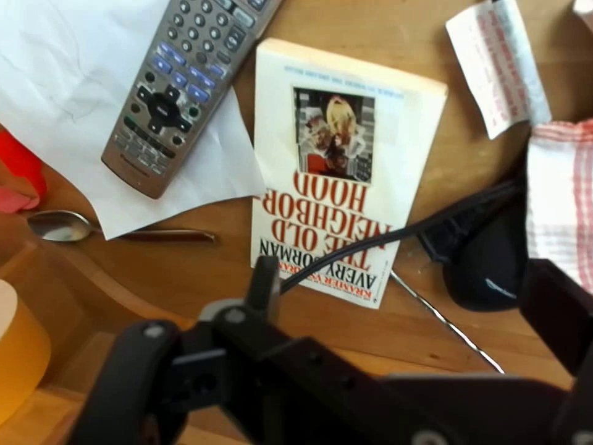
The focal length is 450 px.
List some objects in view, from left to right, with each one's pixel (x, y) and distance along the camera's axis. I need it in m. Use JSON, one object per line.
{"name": "metal spoon", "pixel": [57, 225], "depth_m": 0.439}
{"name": "grey remote control", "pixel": [197, 49], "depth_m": 0.261}
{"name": "white paperback book", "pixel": [343, 144], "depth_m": 0.268}
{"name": "black computer mouse", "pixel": [485, 272], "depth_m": 0.276}
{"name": "white paper label", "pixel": [495, 57], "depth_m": 0.221}

